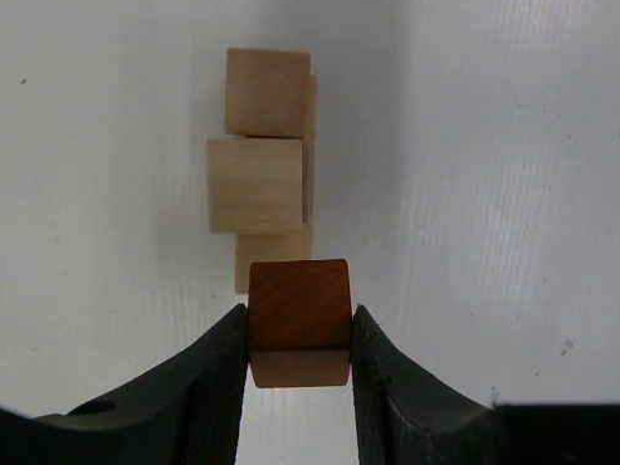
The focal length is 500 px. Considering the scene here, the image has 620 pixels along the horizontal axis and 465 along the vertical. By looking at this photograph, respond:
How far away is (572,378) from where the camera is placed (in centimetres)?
24.8

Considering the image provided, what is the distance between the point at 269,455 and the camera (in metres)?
0.252

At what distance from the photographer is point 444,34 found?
22.0 centimetres

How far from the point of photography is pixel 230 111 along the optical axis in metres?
0.182

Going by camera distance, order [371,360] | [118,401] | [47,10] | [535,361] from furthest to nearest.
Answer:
1. [535,361]
2. [47,10]
3. [371,360]
4. [118,401]

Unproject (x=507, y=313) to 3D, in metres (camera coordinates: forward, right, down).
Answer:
(0.242, 0.098, 0.040)

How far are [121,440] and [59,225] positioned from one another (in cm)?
20.2

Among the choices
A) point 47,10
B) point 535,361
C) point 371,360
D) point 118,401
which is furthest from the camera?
point 535,361

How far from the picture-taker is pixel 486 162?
22.9cm

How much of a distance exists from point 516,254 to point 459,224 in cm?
3.2

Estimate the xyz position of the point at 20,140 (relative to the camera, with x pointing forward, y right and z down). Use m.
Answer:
(0.224, -0.129, -0.041)

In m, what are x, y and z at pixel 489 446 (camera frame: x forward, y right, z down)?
(0.035, 0.013, 0.016)

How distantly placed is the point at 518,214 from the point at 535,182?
0.016 meters

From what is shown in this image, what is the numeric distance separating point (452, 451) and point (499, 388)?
0.230m

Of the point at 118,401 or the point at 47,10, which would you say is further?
the point at 47,10

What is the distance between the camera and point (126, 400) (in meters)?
0.079

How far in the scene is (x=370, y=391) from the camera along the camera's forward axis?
0.092 m

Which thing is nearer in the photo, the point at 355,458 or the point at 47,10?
the point at 47,10

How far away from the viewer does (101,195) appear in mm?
229

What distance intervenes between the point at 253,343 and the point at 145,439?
0.242ft

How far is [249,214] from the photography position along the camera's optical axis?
158 mm

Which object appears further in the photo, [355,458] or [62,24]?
[355,458]
